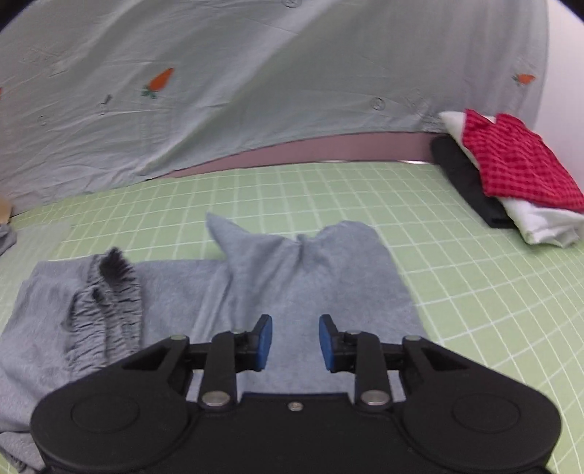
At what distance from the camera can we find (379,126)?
521mm

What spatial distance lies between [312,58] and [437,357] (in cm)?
51.9

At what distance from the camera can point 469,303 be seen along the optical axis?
0.261 metres

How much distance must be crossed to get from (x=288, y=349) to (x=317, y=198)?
261 mm

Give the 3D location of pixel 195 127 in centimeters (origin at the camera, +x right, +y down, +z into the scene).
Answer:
(-19.2, -23.7, 44.7)

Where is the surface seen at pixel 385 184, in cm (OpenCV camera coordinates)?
(15.8, -12.6, 46.3)

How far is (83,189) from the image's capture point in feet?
1.500

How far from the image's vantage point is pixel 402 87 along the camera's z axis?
47.0 cm

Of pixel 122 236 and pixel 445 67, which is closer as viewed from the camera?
pixel 122 236

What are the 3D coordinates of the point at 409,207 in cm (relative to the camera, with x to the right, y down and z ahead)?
(17.8, -7.4, 40.6)

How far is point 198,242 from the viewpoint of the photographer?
0.337 metres

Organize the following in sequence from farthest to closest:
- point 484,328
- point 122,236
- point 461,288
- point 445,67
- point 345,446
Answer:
1. point 445,67
2. point 122,236
3. point 461,288
4. point 484,328
5. point 345,446

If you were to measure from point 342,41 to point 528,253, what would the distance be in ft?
1.627

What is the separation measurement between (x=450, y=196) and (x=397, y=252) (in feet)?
0.742

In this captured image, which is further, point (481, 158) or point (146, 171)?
point (146, 171)

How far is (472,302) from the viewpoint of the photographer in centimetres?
26.1

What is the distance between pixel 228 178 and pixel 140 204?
16.8 cm

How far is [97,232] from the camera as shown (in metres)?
0.356

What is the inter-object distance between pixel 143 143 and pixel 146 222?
0.652 ft

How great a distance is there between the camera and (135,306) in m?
0.240

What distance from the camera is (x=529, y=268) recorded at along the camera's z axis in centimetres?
30.0

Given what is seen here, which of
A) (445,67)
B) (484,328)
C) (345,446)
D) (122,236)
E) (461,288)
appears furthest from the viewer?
(445,67)

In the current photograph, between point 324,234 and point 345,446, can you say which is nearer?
point 345,446
